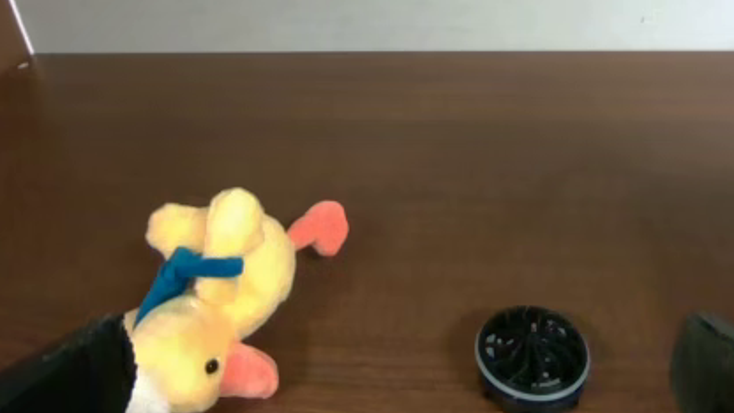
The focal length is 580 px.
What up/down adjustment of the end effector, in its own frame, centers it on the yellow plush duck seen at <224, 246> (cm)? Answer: Down by 9 cm.
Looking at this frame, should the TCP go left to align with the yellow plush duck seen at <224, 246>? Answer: Yes.
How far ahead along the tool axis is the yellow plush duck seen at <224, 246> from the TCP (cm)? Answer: 16 cm.
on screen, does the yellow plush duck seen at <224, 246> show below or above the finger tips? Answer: Above.
